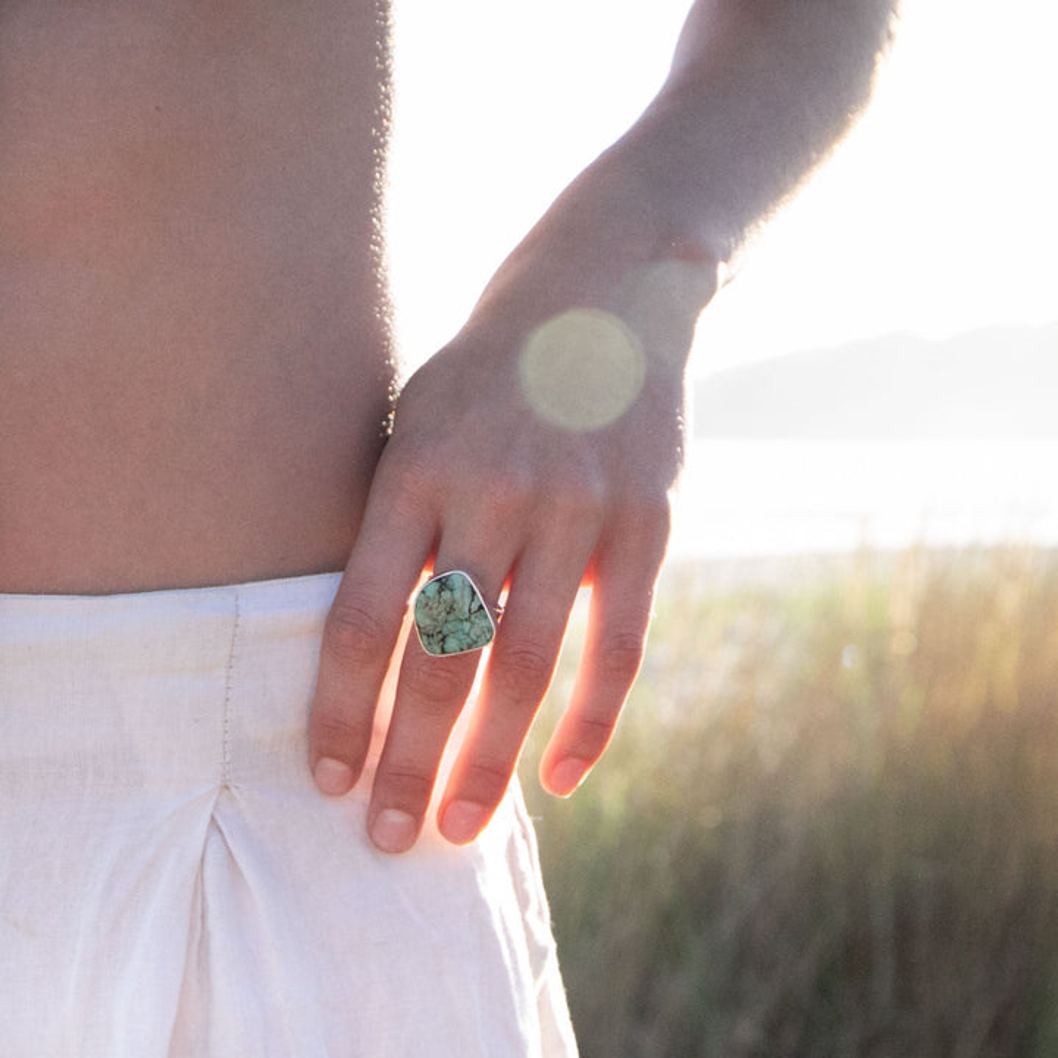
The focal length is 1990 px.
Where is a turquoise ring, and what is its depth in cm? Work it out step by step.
Position in the image: (453, 614)
Edges: (435, 576), (468, 651)
Size in the image = sqrt((468 - 435)**2 + (651 - 576)**2) = 82 px
Real size ~ 2.2 cm
Depth = focal length * real size / size in the image = 1990 * 2.2 / 82 = 53.4 cm
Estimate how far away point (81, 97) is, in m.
0.559
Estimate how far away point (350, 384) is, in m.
0.581
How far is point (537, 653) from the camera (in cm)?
54.3
